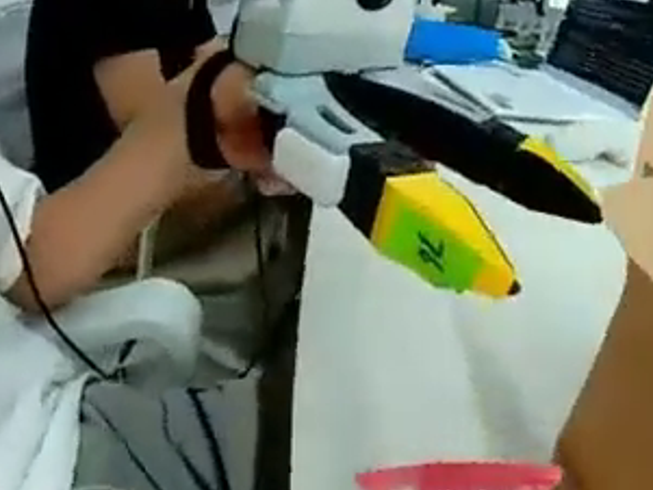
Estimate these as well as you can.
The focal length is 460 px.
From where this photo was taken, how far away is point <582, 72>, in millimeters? 690 mm
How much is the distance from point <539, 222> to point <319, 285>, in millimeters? 180 mm
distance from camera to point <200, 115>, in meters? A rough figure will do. 0.24 m
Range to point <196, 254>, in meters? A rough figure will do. 0.75 m
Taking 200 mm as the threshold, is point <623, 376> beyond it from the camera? No
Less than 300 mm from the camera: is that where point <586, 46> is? No
